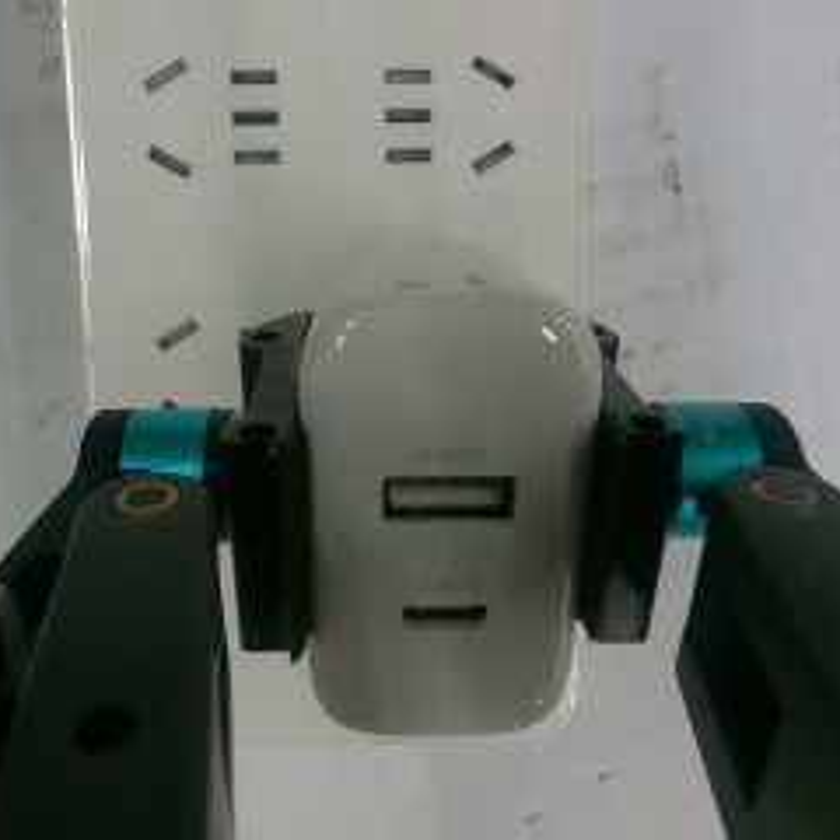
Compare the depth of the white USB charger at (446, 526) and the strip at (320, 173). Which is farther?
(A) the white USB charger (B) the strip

(B) the strip

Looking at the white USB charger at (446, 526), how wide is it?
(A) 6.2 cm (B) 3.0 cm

(B) 3.0 cm

